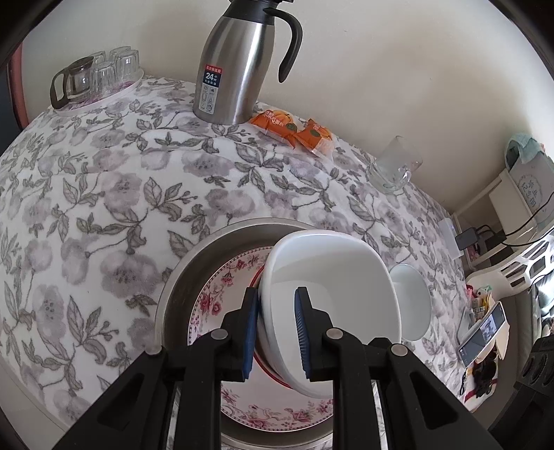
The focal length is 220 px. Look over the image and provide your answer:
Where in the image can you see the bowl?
(332, 313)

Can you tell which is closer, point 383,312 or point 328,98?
point 383,312

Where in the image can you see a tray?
[97,99]

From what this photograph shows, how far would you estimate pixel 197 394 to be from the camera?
44 millimetres

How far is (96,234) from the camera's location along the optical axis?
0.20 meters

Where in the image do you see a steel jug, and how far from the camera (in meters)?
[234, 71], 0.286 meters

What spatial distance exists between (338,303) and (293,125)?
33.5 cm

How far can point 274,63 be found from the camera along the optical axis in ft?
1.31

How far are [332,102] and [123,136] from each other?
461 mm

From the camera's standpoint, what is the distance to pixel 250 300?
0.332ft

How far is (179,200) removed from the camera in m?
0.26

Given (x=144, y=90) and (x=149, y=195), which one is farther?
(x=144, y=90)

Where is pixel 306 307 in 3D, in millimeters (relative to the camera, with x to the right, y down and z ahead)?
(14, 39, 96)

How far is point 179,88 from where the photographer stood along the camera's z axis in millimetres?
409

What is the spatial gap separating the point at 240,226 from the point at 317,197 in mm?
183

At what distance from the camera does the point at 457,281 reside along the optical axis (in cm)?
39.7

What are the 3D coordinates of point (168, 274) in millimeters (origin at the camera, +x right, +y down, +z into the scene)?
(-120, 54, 212)

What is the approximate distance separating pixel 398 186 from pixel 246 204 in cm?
32.2

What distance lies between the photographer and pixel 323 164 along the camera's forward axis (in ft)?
1.28

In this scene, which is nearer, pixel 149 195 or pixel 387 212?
pixel 149 195
